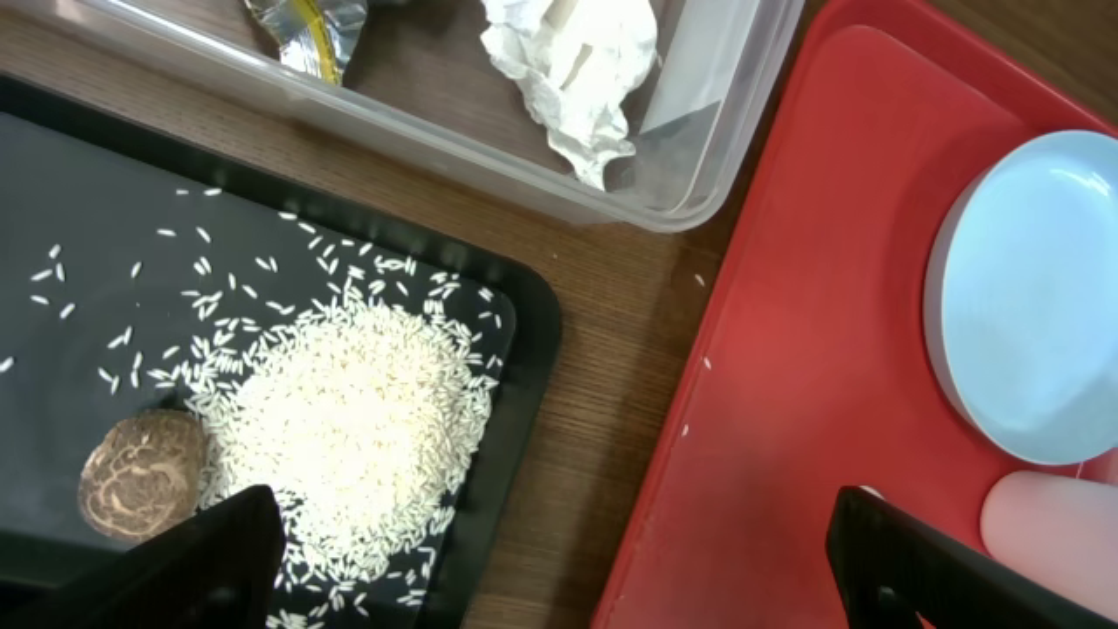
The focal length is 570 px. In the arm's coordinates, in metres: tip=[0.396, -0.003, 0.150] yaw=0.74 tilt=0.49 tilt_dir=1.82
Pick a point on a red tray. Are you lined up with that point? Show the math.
Red tray: at (813, 413)
Spot straight below the gripper: (468, 383)
Offset right in the image ~ 0.179 m
Offset up in the image ~ -0.022 m
Image right, in the arm's axes = (cos(yaw), sin(yaw)) = (cos(0.74), sin(0.74)) = (0.738, 0.674)
Image up, in the arm's axes = (-sin(yaw), cos(yaw)) = (-0.674, 0.738)
Move = offset right * image right + offset up * image up = 0.179 * (0.738, 0.674) + (-0.022) * (-0.674, 0.738) = (0.147, 0.104) m
Goal = tip + move = (0.396, -0.003) + (0.147, 0.104) = (0.543, 0.101) m
Distance to move = sqrt(0.147**2 + 0.104**2) = 0.180 m
Lined up (within 0.02 m)? 0.180 >= 0.02, so no
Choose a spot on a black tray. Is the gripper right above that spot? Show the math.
Black tray: at (48, 556)
Spot straight below the gripper: (468, 383)
Offset right in the image ~ -0.156 m
Offset up in the image ~ -0.062 m
Image right, in the arm's axes = (cos(yaw), sin(yaw)) = (cos(0.74), sin(0.74)) = (0.738, 0.674)
Image up, in the arm's axes = (-sin(yaw), cos(yaw)) = (-0.674, 0.738)
Move = offset right * image right + offset up * image up = -0.156 * (0.738, 0.674) + (-0.062) * (-0.674, 0.738) = (-0.073, -0.151) m
Goal = tip + move = (0.396, -0.003) + (-0.073, -0.151) = (0.323, -0.154) m
Distance to move = sqrt((-0.073)**2 + (-0.151)**2) = 0.168 m
Lined up (within 0.02 m)? 0.168 >= 0.02, so no
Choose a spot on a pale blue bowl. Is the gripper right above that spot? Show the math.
Pale blue bowl: at (1022, 268)
Spot straight below the gripper: (468, 383)
Offset right in the image ~ 0.317 m
Offset up in the image ~ 0.058 m
Image right, in the arm's axes = (cos(yaw), sin(yaw)) = (cos(0.74), sin(0.74)) = (0.738, 0.674)
Image up, in the arm's axes = (-sin(yaw), cos(yaw)) = (-0.674, 0.738)
Move = offset right * image right + offset up * image up = 0.317 * (0.738, 0.674) + 0.058 * (-0.674, 0.738) = (0.195, 0.256) m
Goal = tip + move = (0.396, -0.003) + (0.195, 0.256) = (0.591, 0.253) m
Distance to move = sqrt(0.195**2 + 0.256**2) = 0.322 m
Lined up (within 0.02 m)? 0.322 >= 0.02, so no
